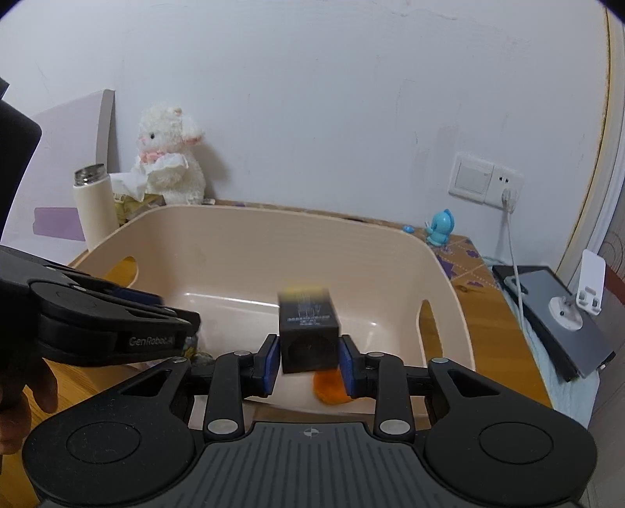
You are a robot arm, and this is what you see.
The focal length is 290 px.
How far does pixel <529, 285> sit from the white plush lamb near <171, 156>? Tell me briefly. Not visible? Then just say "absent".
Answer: Looks like 29.7 inches.
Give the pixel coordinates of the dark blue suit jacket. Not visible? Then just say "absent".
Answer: absent
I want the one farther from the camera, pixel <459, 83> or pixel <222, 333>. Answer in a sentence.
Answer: Pixel <459, 83> lies farther out.
